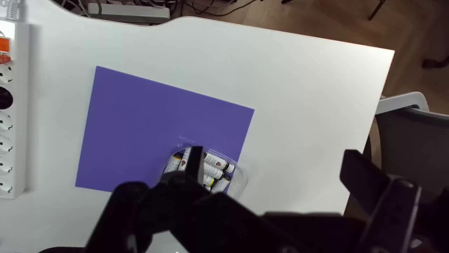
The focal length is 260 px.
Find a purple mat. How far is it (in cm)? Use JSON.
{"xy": [147, 123], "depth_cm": 52.7}
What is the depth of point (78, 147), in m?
0.514
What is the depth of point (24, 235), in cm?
54.8
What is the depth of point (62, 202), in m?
0.543
